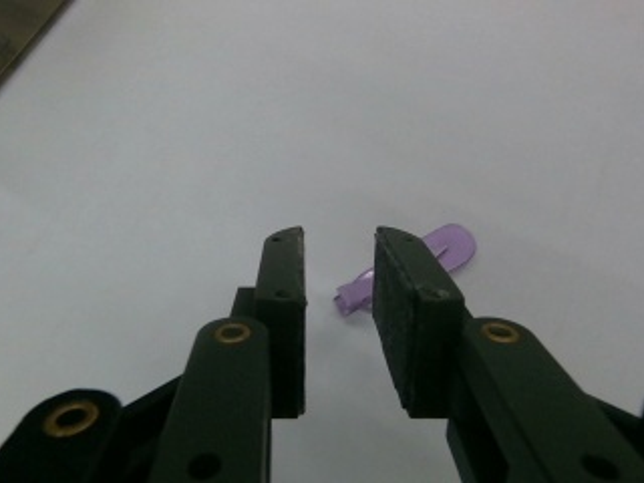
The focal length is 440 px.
When you look at this picture and think about how far things are from the camera, which would you say is nearer, pixel (93, 81) or pixel (51, 359)? Answer: Should be pixel (51, 359).
Work out how far the purple clip @ (455, 244) is from the camera's viewpoint. Use metres. Answer: Depth: 0.156 m.
Work out how far pixel (216, 153) is from the camera's viewpoint. Use metres. Answer: Around 0.178 m.
Give me the range from the camera to pixel (636, 425). Use metres. Answer: Maybe 0.063 m.
